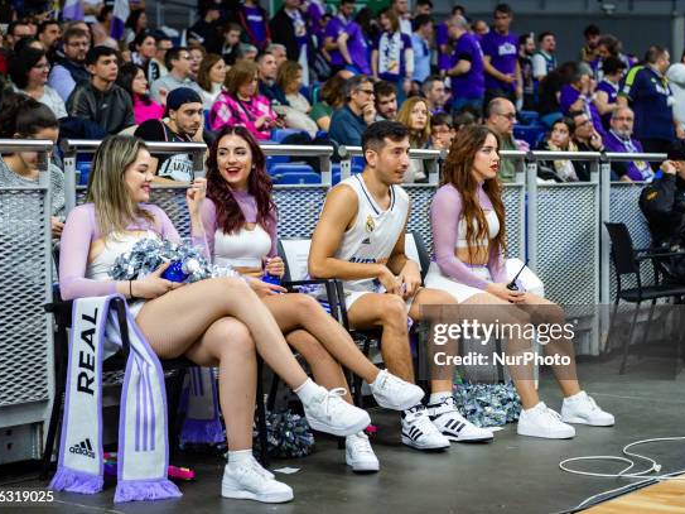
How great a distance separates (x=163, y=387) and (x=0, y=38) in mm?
5054

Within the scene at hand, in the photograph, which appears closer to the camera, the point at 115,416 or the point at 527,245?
the point at 115,416

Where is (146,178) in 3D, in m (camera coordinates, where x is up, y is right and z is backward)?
(0.32, -0.81, -5.04)

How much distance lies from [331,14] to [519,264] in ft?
25.8

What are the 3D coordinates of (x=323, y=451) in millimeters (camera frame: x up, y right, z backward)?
(-869, -85, -5426)

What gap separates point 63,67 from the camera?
8613 millimetres

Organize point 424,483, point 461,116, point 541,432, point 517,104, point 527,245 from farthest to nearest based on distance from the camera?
1. point 517,104
2. point 461,116
3. point 527,245
4. point 541,432
5. point 424,483

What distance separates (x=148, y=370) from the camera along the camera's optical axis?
4567 millimetres

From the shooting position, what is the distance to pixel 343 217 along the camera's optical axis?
18.7ft

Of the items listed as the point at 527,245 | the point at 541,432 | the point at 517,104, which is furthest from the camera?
the point at 517,104

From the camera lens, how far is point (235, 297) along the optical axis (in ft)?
15.5

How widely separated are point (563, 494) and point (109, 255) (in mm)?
2023

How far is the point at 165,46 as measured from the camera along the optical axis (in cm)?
1090

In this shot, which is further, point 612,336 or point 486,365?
point 612,336

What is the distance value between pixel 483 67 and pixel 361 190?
8.12 meters

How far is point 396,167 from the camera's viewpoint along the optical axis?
229 inches

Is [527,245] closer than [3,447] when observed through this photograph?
No

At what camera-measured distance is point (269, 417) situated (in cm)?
536

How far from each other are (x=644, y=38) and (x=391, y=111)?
522 inches

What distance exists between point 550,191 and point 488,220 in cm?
167

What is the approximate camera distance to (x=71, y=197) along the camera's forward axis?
17.0 ft

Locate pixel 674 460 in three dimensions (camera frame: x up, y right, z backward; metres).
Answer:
(-0.88, 1.43, -5.22)

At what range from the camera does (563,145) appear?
375 inches
